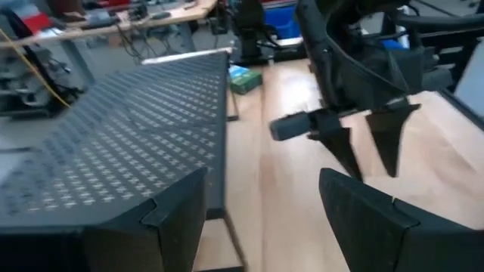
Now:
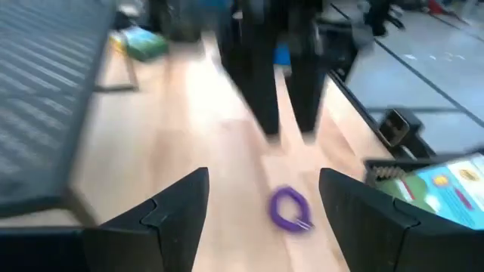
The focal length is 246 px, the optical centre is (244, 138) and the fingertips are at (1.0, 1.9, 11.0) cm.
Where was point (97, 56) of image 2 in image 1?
[224, 94]
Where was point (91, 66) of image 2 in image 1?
[223, 102]
